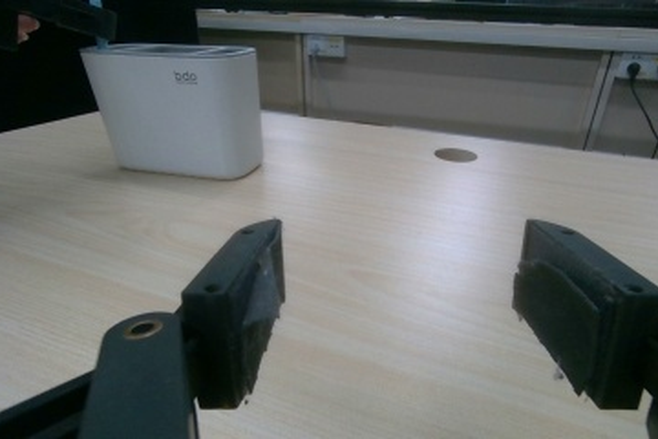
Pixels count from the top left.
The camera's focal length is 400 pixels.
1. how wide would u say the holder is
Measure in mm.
roughly 148 millimeters
